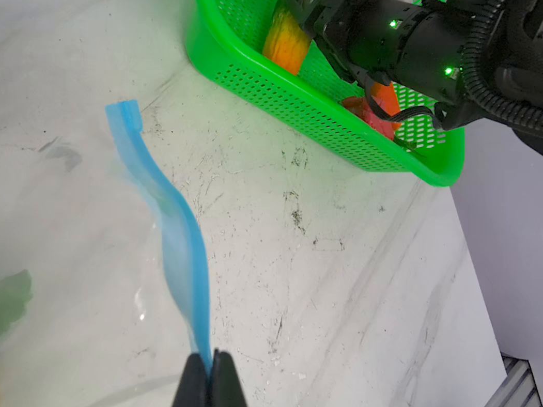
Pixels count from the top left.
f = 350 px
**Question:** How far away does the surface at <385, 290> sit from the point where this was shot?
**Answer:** 48.8 cm

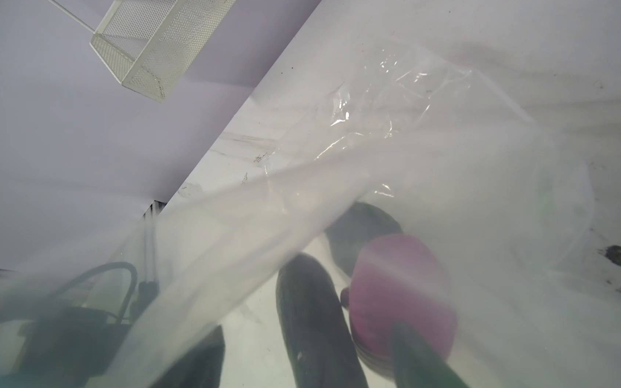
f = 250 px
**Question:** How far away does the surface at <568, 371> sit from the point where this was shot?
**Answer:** 14.5 cm

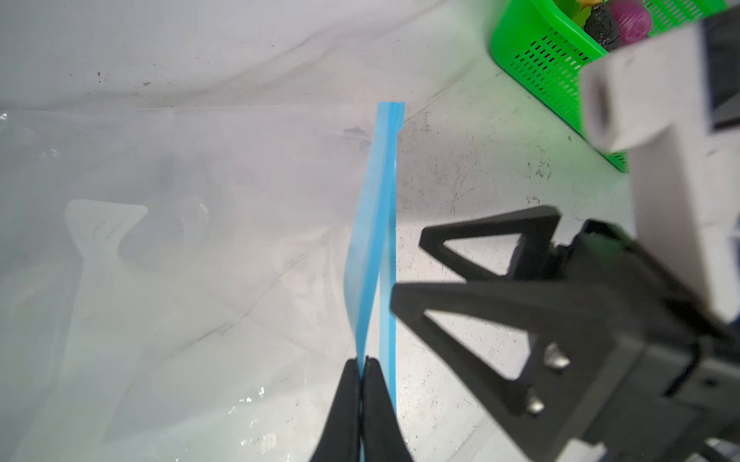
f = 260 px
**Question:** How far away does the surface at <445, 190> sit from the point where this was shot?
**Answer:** 30.5 cm

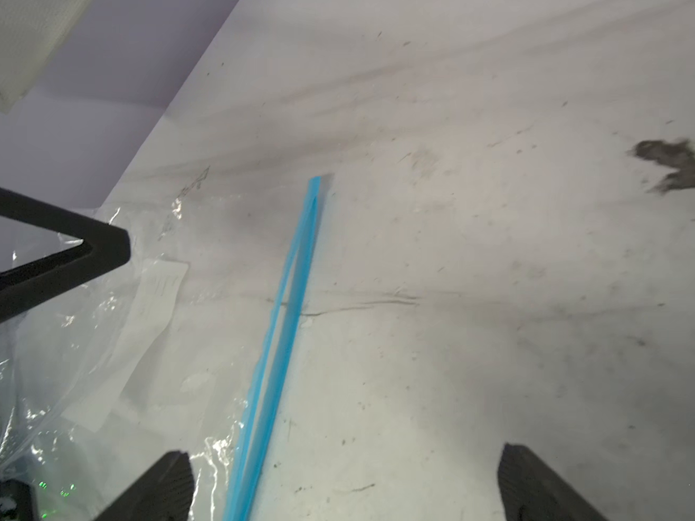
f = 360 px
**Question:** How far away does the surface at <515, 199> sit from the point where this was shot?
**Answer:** 19.5 cm

